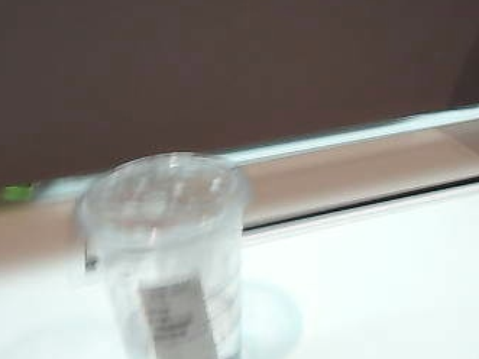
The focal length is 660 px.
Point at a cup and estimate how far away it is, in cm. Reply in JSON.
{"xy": [167, 274], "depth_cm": 33.1}
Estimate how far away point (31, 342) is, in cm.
43.5
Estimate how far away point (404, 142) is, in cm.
69.5
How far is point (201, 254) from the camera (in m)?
0.334
